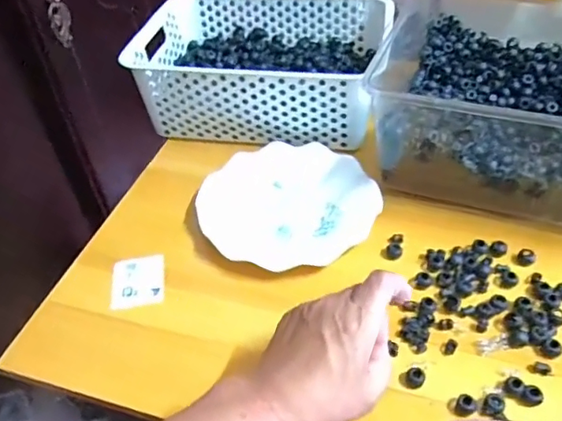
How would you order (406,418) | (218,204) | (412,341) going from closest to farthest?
(406,418) < (412,341) < (218,204)

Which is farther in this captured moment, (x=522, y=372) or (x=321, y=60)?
(x=321, y=60)

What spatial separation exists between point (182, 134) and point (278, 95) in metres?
0.146

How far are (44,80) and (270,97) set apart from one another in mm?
443

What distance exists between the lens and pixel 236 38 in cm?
77.9

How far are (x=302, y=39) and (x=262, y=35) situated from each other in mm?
59

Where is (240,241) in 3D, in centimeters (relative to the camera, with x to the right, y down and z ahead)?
(-4.1, 3.1, 55.4)

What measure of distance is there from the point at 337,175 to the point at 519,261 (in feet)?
0.673

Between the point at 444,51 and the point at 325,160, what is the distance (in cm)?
22.2

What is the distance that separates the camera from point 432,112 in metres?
0.582

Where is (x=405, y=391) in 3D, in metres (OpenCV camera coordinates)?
(0.100, 0.145, 0.441)

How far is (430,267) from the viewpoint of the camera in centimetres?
52.1

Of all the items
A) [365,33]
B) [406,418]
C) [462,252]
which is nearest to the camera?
[406,418]

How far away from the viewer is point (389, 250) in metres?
0.539

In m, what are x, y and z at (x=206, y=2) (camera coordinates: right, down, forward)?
(-0.105, -0.293, 0.765)

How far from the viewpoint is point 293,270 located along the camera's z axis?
1.756ft

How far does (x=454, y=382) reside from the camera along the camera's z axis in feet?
1.456

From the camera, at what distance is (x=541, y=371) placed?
44.3 centimetres

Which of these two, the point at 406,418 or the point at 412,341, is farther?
the point at 412,341

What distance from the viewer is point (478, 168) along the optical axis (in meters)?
0.533

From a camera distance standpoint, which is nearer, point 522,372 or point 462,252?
point 522,372

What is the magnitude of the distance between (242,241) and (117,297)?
131 millimetres

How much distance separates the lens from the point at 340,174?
60.9 cm
